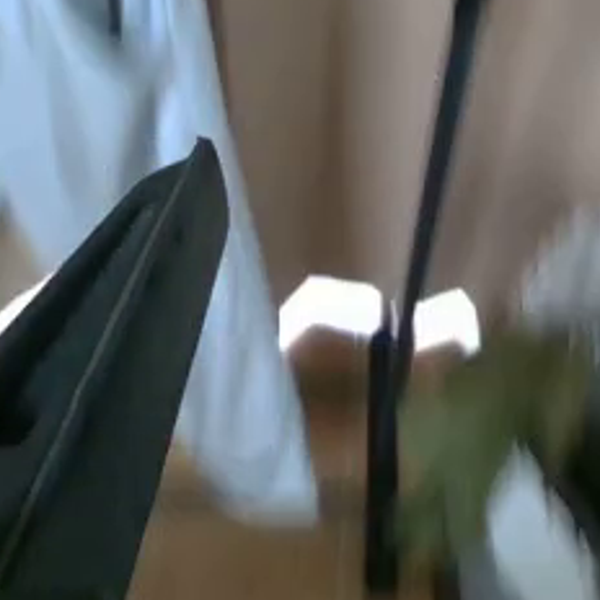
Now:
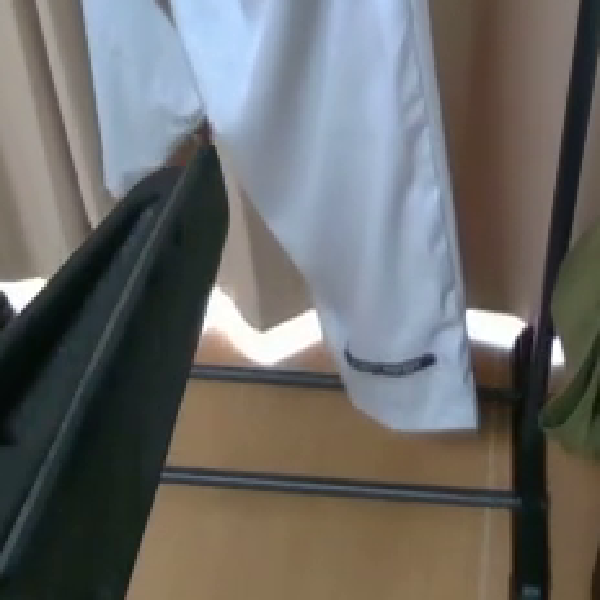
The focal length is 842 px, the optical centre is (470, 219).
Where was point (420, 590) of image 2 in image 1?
[285, 595]
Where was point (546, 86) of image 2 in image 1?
[401, 139]
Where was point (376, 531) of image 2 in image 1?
[245, 542]
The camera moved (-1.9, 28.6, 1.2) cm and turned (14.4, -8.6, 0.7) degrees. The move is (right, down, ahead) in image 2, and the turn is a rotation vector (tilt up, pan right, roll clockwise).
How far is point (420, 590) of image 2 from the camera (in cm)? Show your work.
In image 1: (285, 595)
Lens distortion: small
Corrected for the turn = (285, 595) rotated by (-14.4, 8.6, -0.7) degrees = (402, 877)
Shift in y = 877 - 590 = 287 px
Pixels from centre = 877 - 219 = 658 px
Depth = (focal length * move down - pixels from centre * move ahead) / shift = (842 * 28.6 - 658 * 1.2) / 287 = (24081.2 - 789.6) / 287 = 23291.6 / 287 = 81.2 cm
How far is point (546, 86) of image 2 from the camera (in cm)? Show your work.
In image 1: (401, 139)
Lens distortion: small
Corrected for the turn = (401, 139) rotated by (-14.4, 8.6, -0.7) degrees = (529, 352)
Shift in y = 352 - 86 = 266 px
Pixels from centre = 352 - 219 = 133 px
Depth = (focal length * move down - pixels from centre * move ahead) / shift = (842 * 28.6 - 133 * 1.2) / 266 = (24081.2 - 159.6) / 266 = 23921.6 / 266 = 89.9 cm
